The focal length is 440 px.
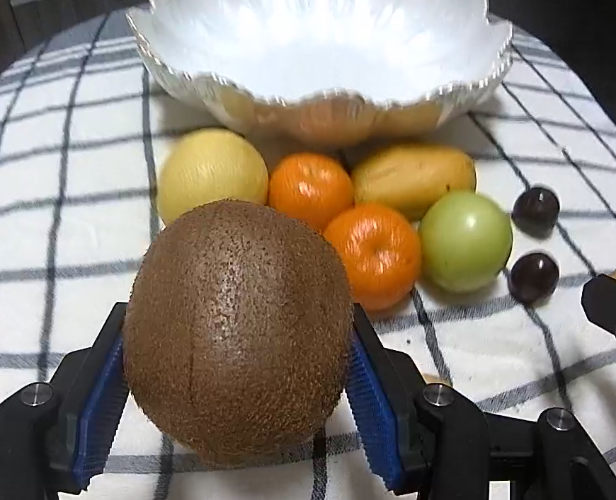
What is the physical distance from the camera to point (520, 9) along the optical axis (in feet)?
2.167

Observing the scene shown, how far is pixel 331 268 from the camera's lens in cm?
10.3

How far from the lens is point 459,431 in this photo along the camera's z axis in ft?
0.232

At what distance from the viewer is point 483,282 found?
0.199 metres

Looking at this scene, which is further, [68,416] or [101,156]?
[101,156]

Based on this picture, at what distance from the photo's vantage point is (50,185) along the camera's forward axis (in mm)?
244

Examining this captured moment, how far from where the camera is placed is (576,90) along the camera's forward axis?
0.353 metres

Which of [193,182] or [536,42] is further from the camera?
[536,42]

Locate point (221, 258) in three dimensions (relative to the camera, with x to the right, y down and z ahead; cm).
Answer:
(-1.8, 0.2, 9.0)

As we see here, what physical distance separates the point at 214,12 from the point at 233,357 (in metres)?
0.350

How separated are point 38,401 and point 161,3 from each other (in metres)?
0.327

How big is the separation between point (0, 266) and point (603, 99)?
765 mm

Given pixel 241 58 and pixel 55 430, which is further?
pixel 241 58

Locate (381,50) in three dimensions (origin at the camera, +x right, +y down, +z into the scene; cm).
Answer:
(7.0, -17.2, 35.0)

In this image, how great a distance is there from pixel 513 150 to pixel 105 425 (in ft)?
1.009

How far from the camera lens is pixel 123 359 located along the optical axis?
0.299 feet

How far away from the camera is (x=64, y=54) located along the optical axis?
34.9 cm

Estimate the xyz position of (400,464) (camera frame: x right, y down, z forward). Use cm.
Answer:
(1.7, 3.7, 6.8)

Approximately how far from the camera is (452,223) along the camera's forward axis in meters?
0.192

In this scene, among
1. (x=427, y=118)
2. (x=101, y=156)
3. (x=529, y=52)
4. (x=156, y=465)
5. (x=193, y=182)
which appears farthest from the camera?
(x=529, y=52)

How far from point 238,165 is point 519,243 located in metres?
0.169

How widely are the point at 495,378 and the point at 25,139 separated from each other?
34.4 centimetres

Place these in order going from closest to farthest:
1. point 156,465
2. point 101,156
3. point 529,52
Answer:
point 156,465 < point 101,156 < point 529,52
